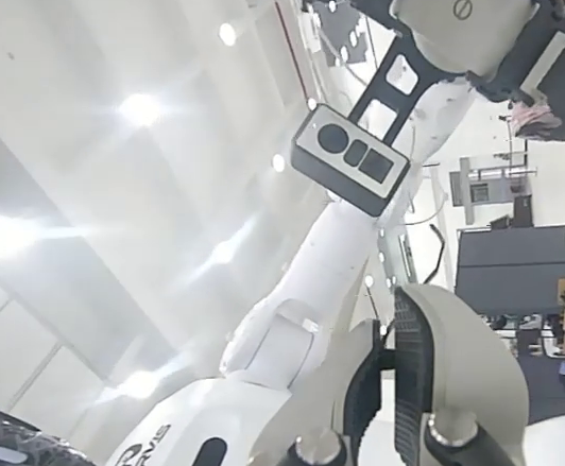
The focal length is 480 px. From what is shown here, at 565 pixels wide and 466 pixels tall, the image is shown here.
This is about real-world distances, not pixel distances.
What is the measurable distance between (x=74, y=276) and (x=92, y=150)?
4.102ft

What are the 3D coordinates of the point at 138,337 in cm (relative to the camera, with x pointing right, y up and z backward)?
(-148.1, -118.4, -545.6)

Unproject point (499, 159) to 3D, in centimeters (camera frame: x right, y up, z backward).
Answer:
(274.1, 90.4, -569.6)

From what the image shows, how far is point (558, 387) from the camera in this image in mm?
4251

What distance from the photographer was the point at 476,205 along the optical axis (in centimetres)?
591.6

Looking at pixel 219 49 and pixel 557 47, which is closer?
pixel 557 47

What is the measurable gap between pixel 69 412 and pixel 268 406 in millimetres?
5089

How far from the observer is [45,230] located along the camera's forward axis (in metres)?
5.002

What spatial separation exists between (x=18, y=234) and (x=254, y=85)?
3.559m

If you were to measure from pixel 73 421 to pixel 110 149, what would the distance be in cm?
271.4

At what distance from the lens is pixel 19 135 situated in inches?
192.71

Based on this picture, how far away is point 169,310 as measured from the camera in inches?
220.98

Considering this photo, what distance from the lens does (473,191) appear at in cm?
589.9

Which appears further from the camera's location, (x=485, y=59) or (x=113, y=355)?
(x=113, y=355)

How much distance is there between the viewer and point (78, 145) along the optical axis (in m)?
5.262

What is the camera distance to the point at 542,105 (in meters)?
0.202

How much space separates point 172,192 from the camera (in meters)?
5.904

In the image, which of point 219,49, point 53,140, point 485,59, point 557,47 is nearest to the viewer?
point 557,47

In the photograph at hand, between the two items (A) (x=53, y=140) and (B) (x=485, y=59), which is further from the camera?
(A) (x=53, y=140)

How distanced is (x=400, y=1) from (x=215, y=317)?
5991 millimetres

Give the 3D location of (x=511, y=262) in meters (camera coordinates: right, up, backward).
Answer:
(2.513, -0.323, -4.794)

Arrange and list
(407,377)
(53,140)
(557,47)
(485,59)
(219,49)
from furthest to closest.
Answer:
(219,49) → (53,140) → (485,59) → (557,47) → (407,377)

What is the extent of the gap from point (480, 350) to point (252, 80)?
722.3cm
